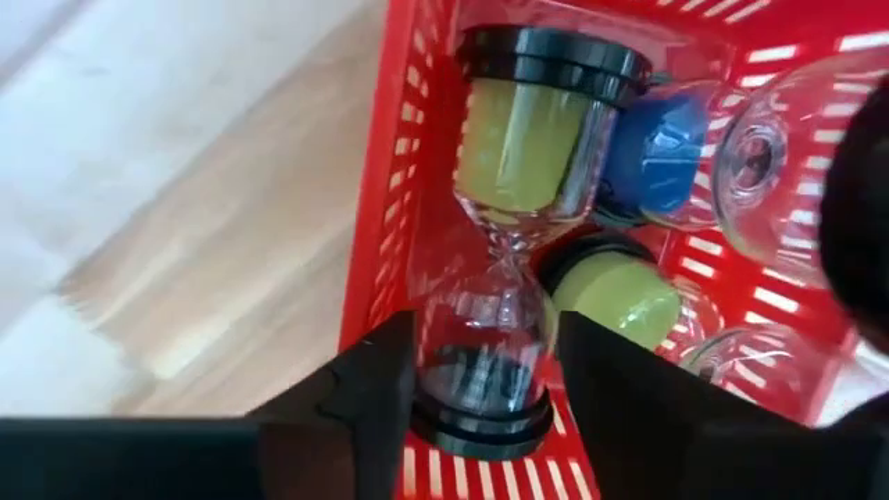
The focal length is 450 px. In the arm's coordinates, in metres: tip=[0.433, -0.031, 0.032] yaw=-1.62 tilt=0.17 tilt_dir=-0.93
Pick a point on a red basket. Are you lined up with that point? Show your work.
Red basket: at (736, 40)
Where the gripper would land: (488, 327)
Offset right in the picture: about 0.080 m
Offset up in the picture: about 0.072 m
Picture right, in the arm's axes = (cos(yaw), sin(yaw)) = (cos(-1.62), sin(-1.62)) = (-0.049, -0.999)
Picture up, in the arm's axes = (-sin(yaw), cos(yaw)) = (0.999, -0.049)
Move = offset right * picture right + offset up * picture up = 0.080 * (-0.049, -0.999) + 0.072 * (0.999, -0.049) = (0.068, -0.083) m
Target = tip + move = (0.433, -0.031) + (0.068, -0.083) = (0.501, -0.114) m
Length of the move = sqrt(0.068^2 + (-0.083)^2) = 0.107 m
Lined up (within 0.02 m)? 0.107 >= 0.02, so no
